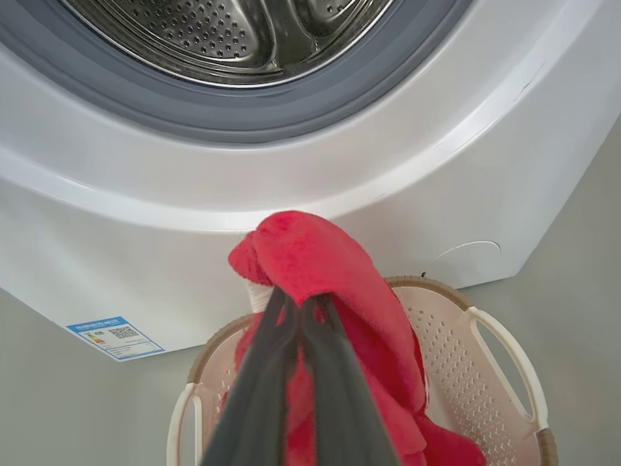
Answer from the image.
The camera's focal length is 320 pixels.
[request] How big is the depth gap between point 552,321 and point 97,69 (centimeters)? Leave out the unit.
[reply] 20.8
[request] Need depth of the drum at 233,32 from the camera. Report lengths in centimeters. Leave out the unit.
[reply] 44.2
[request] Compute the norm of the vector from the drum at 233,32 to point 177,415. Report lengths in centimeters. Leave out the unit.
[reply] 47.9
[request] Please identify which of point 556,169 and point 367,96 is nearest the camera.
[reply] point 367,96
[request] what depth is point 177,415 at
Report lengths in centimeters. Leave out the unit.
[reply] 25.7
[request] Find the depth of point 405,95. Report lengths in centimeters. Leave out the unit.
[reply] 23.7
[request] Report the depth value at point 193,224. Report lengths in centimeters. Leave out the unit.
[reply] 27.0
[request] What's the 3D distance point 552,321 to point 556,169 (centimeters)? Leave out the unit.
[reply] 21.9
